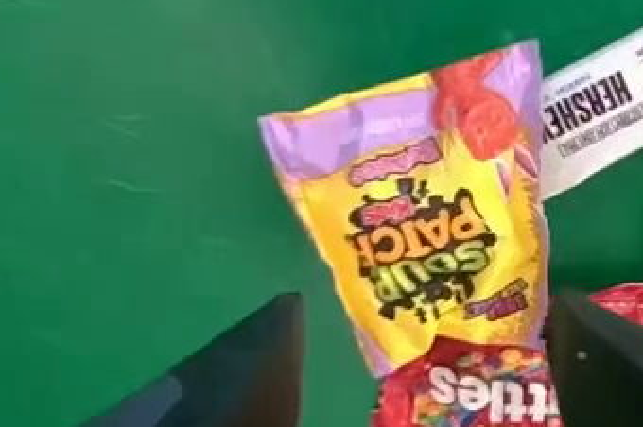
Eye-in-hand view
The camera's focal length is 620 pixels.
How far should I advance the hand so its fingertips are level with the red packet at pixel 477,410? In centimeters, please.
Close to 5.3 cm.
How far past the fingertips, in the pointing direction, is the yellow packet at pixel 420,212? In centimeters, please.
5.3 cm from the fingertips.
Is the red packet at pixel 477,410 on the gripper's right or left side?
Hmm, right.
